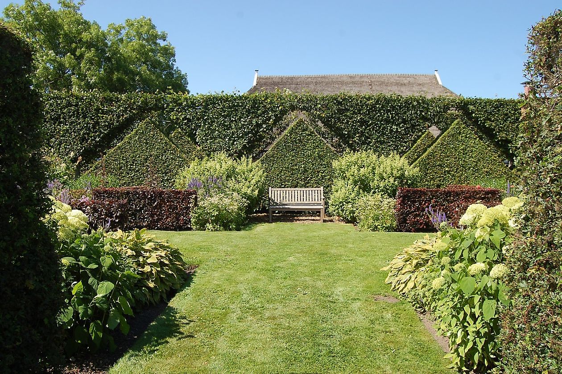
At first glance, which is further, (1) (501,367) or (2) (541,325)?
(1) (501,367)

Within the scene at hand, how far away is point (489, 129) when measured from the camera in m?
13.5

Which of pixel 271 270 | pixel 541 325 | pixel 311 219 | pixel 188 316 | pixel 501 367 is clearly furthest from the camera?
pixel 311 219

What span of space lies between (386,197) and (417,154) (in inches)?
133

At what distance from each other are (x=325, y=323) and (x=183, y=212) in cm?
639

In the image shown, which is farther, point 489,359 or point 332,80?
point 332,80

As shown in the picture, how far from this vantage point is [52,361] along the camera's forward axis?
269 centimetres

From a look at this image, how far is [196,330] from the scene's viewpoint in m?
4.11

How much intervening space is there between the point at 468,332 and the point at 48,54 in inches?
1048

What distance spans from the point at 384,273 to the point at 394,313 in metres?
1.45

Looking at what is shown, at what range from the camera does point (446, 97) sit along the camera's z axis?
1331 cm

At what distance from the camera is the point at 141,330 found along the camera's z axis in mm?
4094

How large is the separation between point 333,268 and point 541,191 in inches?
162

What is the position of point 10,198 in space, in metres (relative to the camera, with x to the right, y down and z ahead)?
(-1.72, 0.07, 2.54)

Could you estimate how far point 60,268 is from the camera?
2.99 metres

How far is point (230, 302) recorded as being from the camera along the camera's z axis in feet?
15.9

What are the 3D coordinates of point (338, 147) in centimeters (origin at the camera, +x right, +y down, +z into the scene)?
(190, -129, 1327)

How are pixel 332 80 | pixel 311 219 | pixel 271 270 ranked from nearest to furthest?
pixel 271 270, pixel 311 219, pixel 332 80

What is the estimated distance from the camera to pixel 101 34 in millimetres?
24969

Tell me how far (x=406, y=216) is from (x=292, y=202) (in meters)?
3.76

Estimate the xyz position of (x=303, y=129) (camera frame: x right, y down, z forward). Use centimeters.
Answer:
(73, -186, 1302)

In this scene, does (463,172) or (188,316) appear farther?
(463,172)

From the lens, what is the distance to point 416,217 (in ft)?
31.8
